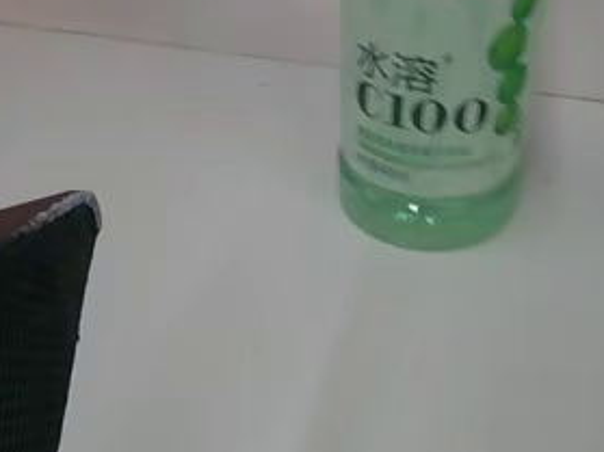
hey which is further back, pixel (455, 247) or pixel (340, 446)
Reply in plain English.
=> Comparing pixel (455, 247) with pixel (340, 446), the object at greater depth is pixel (455, 247).
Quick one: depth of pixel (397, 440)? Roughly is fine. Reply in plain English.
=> The camera is separated from pixel (397, 440) by 0.23 m.
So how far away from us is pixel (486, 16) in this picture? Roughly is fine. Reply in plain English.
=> The z-distance from the camera to pixel (486, 16) is 0.23 m.
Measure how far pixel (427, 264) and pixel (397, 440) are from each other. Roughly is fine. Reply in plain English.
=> Pixel (427, 264) and pixel (397, 440) sit about 0.07 m from each other.
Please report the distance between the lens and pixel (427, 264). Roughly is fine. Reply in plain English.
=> The range from the camera to pixel (427, 264) is 0.28 m.
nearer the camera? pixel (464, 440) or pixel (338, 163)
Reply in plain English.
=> Of the two, pixel (464, 440) and pixel (338, 163), the one nearest the camera is pixel (464, 440).
